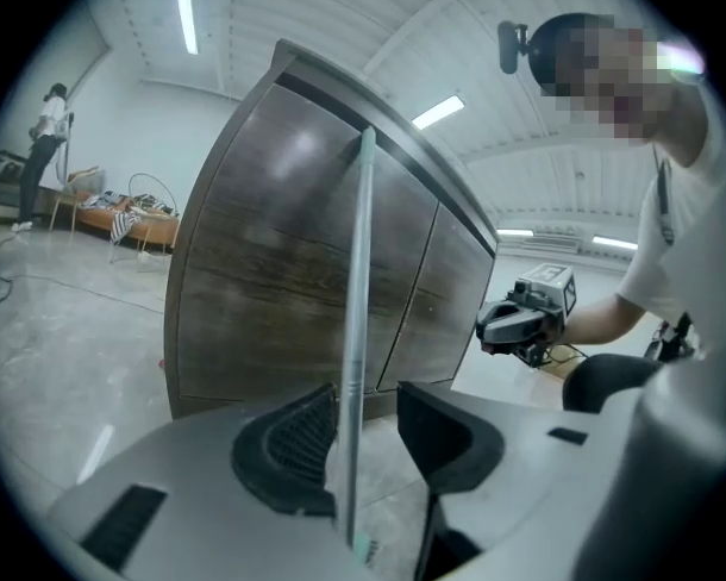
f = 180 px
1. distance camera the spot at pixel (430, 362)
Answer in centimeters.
47.2cm.
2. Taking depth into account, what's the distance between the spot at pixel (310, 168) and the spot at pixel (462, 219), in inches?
15.5in.
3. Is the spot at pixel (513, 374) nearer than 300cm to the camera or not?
Yes.
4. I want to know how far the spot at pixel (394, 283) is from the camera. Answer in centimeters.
33.9cm.
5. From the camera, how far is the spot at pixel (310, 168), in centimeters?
21.2cm.
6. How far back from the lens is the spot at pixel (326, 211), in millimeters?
239mm.
